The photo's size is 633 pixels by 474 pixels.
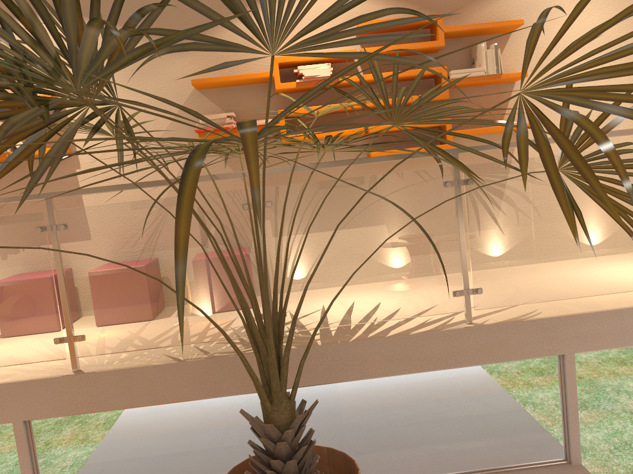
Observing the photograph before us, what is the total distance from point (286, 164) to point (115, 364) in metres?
1.92

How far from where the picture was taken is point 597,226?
288 cm

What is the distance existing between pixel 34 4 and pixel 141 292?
4.92 ft

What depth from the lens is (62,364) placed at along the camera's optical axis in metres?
3.00

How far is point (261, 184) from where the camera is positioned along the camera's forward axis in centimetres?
421

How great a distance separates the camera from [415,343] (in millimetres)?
2863

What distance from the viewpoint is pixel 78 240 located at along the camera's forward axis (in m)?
2.77

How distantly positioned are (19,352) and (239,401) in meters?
1.10

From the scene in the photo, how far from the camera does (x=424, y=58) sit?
4170 millimetres

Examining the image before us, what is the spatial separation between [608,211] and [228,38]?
2979 mm

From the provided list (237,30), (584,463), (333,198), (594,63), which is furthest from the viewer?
(584,463)

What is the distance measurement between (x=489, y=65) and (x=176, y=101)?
7.28 feet

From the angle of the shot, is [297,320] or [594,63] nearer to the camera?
[594,63]

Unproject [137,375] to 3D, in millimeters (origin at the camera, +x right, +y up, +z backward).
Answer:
(-883, -686, -2817)

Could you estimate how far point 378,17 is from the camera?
5.63 ft

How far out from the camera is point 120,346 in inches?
112

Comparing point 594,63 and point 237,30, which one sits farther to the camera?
point 237,30

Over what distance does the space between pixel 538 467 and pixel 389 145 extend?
7.67 ft

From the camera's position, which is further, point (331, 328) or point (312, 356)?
point (331, 328)

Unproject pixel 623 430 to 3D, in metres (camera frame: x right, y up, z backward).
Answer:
(1.62, -1.02, -3.00)

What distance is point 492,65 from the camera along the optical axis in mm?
3960

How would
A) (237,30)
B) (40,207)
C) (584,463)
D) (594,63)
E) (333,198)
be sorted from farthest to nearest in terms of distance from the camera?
(40,207)
(584,463)
(333,198)
(237,30)
(594,63)

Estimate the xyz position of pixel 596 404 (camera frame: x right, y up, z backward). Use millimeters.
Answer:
(1467, -877, -2981)
